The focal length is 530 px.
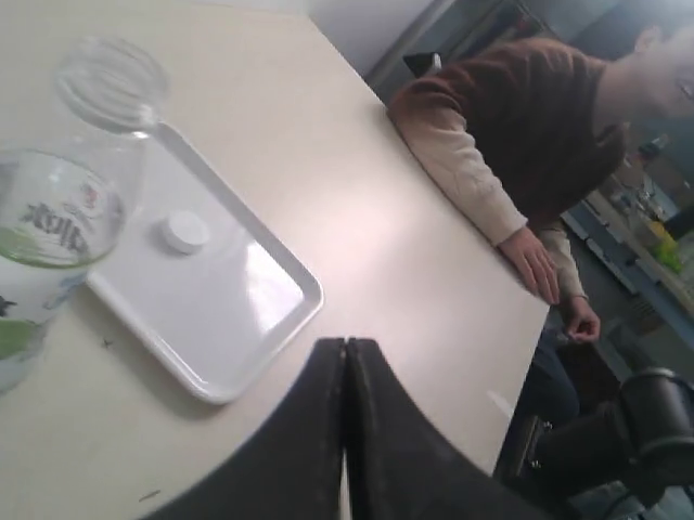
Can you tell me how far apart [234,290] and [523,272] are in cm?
56.0

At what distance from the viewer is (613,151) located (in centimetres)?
116.5

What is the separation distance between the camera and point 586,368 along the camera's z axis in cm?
180.7

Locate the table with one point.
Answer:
[358, 163]

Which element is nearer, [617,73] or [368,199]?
[368,199]

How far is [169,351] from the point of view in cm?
39.3

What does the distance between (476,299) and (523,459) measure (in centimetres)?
22.4

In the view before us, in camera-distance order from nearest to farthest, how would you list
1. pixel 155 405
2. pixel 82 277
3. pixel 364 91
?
1. pixel 82 277
2. pixel 155 405
3. pixel 364 91

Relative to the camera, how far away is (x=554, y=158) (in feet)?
3.561

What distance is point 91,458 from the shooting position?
0.323 meters

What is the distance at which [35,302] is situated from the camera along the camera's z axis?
24.9 centimetres

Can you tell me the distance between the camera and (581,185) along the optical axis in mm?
1173

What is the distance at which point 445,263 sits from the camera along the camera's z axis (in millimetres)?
752

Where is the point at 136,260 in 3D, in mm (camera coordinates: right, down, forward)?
(-166, 20, 427)

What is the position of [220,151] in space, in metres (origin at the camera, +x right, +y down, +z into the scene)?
(-0.137, -0.093, 0.587)

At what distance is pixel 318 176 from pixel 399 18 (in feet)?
2.576

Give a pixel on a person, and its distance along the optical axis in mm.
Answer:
(510, 130), 977 mm

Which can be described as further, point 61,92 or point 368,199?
point 368,199

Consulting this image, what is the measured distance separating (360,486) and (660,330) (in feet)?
9.226
